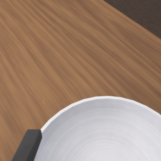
From the viewpoint of this photo, pixel (115, 136) is 17.8cm away.
From the viewpoint of this photo, pixel (98, 54) is 26.0cm away.
From the viewpoint of this photo, pixel (10, 75) is 23.2cm away.
From the viewpoint of this photo, pixel (77, 61) is 25.0cm away.
